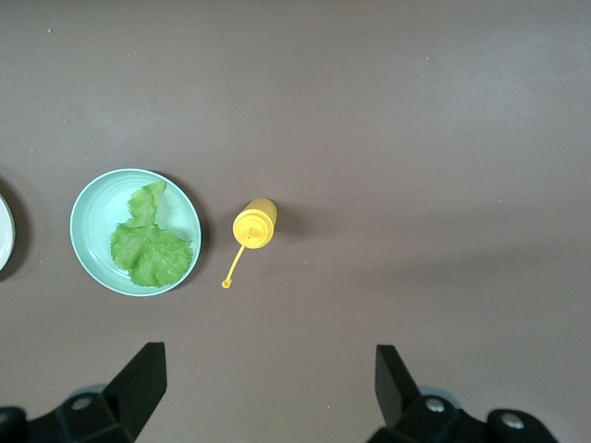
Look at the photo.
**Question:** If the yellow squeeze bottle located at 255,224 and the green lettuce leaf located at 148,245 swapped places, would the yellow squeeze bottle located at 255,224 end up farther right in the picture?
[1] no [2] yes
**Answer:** 1

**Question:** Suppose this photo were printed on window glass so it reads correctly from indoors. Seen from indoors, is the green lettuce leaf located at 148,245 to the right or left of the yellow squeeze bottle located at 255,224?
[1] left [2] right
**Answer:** 1

